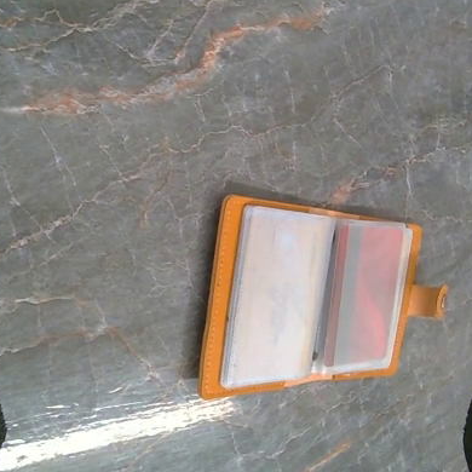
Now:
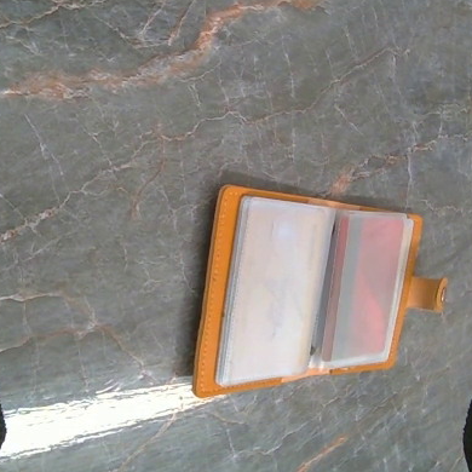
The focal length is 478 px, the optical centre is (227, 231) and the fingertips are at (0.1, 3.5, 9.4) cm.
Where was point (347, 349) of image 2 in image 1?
[349, 354]
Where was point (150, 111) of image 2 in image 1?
[158, 126]
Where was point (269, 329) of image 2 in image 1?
[271, 334]
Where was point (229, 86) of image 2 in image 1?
[232, 102]
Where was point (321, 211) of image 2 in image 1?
[321, 220]
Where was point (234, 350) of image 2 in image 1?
[237, 353]
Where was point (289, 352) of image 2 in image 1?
[292, 357]
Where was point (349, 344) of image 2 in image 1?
[350, 350]
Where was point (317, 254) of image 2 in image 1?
[318, 262]
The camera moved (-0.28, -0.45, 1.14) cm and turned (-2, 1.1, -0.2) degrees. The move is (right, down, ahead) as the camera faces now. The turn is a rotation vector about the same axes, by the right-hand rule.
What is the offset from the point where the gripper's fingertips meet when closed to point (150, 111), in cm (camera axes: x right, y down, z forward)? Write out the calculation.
Match in image 1: (158, 126)
Lens distortion: small
With the camera's turn undone = (158, 126) rotated by (2, -1.1, 0.2) degrees = (148, 108)
Parallax in y = 108 − 111 = -3 px, too small to triangulate
Estimated depth ≈ 20.9 cm
Right of the camera = (x − centre x) × depth / focal length = (150 − 227) × 20.9 / 478 = -3.4 cm
Down from the camera = (y − centre y) × depth / focal length = (111 − 231) × 20.9 / 478 = -5.2 cm
Offset = (right, down, depth) − fingertips = (-3.4, -5.2, 20.9) − (0.1, 3.5, 9.4) = (-3.5, -8.7, 11.5) cm
If I closed now, would that point be between the fingertips? no
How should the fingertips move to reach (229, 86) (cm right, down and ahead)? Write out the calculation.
Match in image 1: (232, 102)
Lens distortion: small
With the camera's turn undone = (232, 102) rotated by (2, -1.1, 0.2) degrees = (223, 84)
Parallax in x = 223 − 229 = -6 px, too small to triangulate
Estimated depth ≈ 22.7 cm
Right of the camera = (x − centre x) × depth / focal length = (229 − 227) × 22.7 / 478 = 0.1 cm
Down from the camera = (y − centre y) × depth / focal length = (86 − 231) × 22.7 / 478 = -6.9 cm
Offset = (right, down, depth) − fingertips = (0.1, -6.9, 22.7) − (0.1, 3.5, 9.4) = (0.0, -10.4, 13.3) cm
If I closed now, would that point be between the fingertips? no
